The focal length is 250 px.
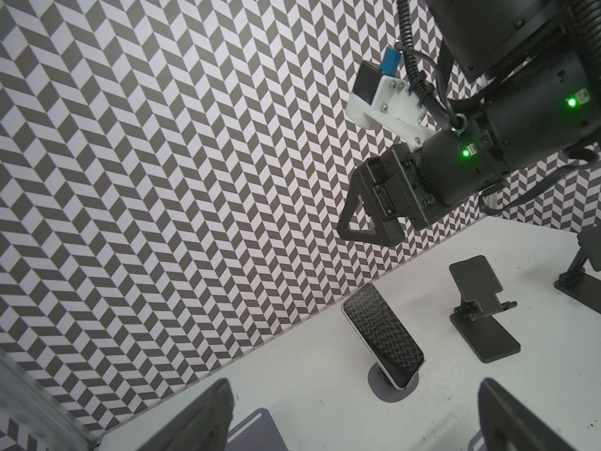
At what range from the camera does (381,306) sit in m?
0.374

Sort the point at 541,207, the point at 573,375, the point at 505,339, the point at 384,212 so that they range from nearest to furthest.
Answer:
the point at 384,212, the point at 573,375, the point at 505,339, the point at 541,207

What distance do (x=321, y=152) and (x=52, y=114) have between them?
1.381ft

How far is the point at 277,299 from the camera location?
619 mm

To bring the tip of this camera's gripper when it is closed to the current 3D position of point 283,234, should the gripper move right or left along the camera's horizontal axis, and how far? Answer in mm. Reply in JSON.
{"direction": "left", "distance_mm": 48}

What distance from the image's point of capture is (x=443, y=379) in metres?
0.351

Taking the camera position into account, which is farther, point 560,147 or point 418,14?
point 418,14

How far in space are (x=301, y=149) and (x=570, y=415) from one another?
0.587 m

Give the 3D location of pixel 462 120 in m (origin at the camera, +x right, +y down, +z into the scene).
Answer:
(0.107, -0.065, 0.155)

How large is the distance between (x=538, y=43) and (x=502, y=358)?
0.410 meters

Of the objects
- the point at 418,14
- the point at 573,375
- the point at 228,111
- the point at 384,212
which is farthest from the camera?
the point at 418,14

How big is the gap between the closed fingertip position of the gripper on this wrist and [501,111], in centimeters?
16.3

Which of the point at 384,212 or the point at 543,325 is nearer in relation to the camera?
the point at 384,212

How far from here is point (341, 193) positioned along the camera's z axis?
1.998 feet

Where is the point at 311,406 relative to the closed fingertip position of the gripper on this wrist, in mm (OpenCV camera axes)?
(2, 224, 314)

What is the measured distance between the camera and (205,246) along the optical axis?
1.788 feet

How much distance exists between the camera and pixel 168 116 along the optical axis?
480 mm

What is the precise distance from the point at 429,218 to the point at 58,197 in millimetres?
542

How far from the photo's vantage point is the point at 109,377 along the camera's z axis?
54.5cm

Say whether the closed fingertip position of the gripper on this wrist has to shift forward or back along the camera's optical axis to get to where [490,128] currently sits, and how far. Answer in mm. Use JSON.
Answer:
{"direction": "forward", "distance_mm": 52}

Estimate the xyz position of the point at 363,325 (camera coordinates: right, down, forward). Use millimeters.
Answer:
(95, 140, 358)

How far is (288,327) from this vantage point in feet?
2.101

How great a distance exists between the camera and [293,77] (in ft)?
1.715

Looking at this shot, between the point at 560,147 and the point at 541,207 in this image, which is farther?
the point at 541,207

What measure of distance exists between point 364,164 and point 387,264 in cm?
55.7

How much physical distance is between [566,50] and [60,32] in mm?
568

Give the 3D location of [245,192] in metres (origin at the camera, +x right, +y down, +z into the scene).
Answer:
(-0.104, -0.060, 0.545)
